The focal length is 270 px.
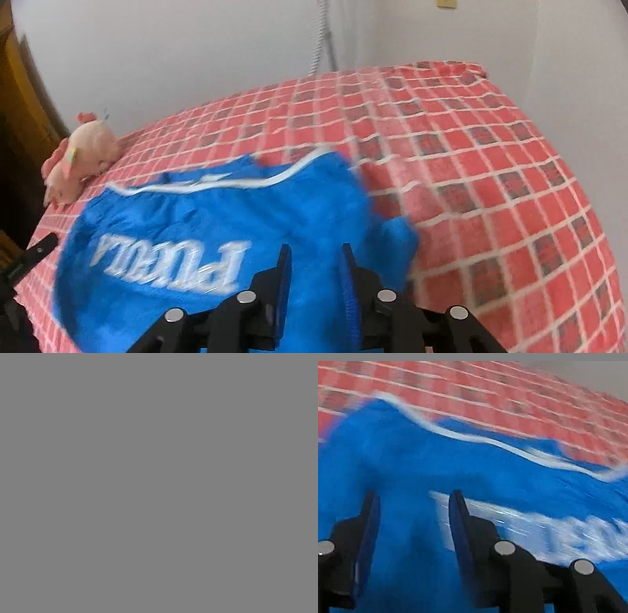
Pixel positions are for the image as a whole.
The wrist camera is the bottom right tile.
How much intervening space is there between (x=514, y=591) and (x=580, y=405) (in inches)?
23.32

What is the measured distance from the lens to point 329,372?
32.4 centimetres

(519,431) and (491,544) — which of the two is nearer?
(491,544)

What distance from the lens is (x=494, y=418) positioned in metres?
0.398

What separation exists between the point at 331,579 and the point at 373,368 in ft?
1.266

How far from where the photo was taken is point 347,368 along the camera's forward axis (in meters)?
0.346

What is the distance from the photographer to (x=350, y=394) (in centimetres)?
31.2

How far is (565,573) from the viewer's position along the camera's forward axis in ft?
0.266

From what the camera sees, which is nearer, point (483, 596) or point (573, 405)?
point (483, 596)

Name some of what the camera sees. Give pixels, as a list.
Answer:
- blue jacket (499, 478)

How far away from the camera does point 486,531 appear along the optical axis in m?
0.099

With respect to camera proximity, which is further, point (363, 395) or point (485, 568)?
point (363, 395)

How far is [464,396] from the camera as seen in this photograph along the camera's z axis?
0.405m

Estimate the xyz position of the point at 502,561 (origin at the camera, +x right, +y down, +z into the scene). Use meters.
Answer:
(0.010, 0.023, 0.082)

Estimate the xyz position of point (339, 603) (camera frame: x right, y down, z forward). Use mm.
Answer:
(-36, 36, 66)

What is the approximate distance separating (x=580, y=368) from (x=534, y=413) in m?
0.770

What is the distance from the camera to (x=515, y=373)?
551mm

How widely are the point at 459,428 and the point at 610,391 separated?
3.734ft
